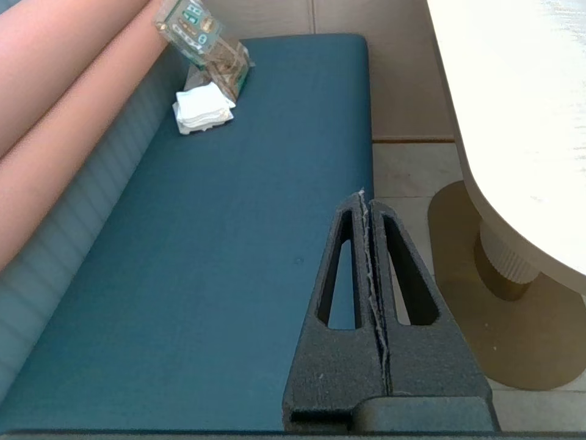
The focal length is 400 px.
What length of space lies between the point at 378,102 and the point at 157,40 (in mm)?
873

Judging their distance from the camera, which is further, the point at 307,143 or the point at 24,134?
the point at 307,143

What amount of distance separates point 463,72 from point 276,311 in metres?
0.423

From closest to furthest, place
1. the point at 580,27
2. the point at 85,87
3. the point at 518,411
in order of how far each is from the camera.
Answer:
the point at 580,27
the point at 85,87
the point at 518,411

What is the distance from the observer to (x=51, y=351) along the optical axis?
24.48 inches

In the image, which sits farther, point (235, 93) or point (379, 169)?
point (379, 169)

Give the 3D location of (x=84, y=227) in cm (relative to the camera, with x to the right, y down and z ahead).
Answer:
(-37.2, 1.4, 74.2)

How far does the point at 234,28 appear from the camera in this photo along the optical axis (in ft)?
4.459

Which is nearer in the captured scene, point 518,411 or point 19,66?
point 19,66

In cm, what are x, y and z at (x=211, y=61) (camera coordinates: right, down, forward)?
(-19.6, -38.6, 98.9)

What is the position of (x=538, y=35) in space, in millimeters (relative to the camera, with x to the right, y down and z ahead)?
(341, -257, 524)

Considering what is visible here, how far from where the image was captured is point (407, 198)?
1.375 meters

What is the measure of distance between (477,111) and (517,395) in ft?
2.619

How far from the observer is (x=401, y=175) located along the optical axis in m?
1.462

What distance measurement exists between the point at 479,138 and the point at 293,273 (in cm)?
37.2

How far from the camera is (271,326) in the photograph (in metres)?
0.598

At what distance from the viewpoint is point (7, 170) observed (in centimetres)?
54.7

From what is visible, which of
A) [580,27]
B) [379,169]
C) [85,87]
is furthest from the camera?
[379,169]

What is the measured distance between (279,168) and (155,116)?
371 mm

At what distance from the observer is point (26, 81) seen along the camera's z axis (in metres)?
0.588

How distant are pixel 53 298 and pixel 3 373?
12.2 cm

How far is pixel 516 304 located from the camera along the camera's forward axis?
1.018 metres

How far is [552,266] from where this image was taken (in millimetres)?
283
